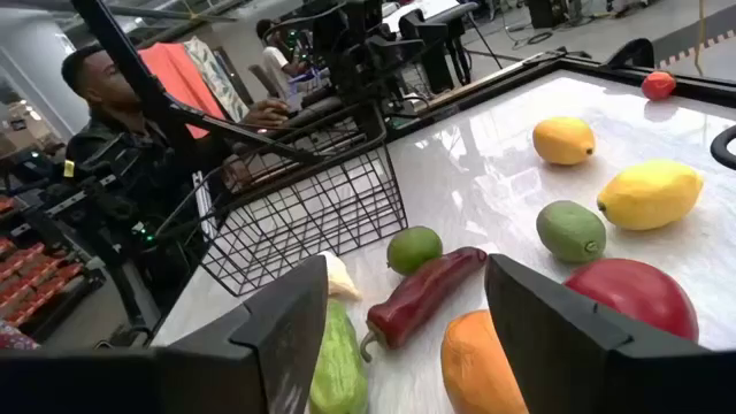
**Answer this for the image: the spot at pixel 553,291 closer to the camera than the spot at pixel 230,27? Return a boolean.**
True

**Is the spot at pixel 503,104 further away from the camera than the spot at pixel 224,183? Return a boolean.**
False

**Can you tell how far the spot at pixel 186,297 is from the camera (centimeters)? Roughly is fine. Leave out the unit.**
53

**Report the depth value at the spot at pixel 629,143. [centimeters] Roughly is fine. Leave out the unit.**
41

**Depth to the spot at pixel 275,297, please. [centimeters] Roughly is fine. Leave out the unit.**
8

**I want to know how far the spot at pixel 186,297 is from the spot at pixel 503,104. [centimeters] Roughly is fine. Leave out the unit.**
61

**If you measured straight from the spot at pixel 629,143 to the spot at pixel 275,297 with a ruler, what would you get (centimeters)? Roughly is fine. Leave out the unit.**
46

